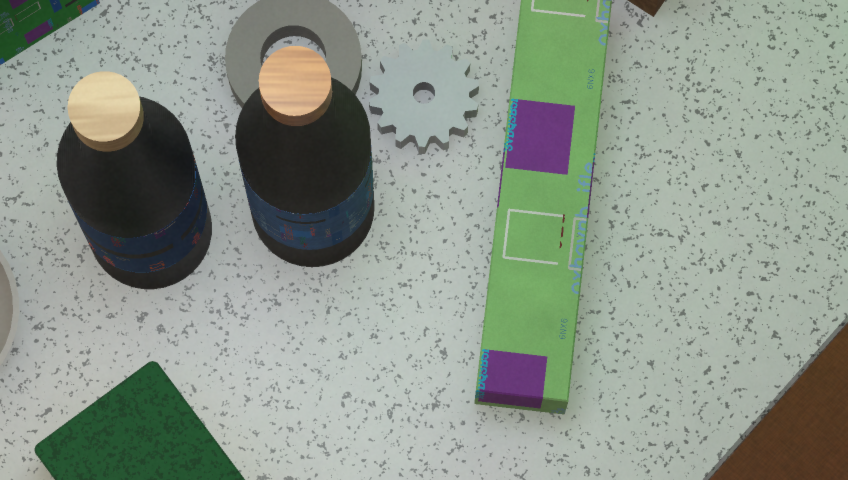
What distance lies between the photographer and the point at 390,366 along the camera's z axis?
1502 millimetres

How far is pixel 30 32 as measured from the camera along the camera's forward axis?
1516 millimetres

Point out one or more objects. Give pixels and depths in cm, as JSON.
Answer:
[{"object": "box", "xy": [543, 205], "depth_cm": 148.0}]

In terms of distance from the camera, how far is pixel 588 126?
1.488m

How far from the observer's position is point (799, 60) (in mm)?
1535

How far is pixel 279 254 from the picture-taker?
1504mm

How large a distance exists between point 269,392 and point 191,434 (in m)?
0.057

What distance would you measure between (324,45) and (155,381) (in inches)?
7.33

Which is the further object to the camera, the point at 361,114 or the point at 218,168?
the point at 218,168

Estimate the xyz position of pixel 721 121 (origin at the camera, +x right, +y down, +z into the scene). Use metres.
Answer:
(0.145, -0.058, 1.528)

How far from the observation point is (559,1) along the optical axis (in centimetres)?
150.1

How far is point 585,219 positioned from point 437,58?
113 mm

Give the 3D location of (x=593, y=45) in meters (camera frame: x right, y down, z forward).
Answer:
(0.081, -0.093, 1.497)

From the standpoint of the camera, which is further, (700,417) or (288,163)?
(700,417)

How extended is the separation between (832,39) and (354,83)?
9.33 inches

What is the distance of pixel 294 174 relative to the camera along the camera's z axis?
1.359 m

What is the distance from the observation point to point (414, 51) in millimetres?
1521
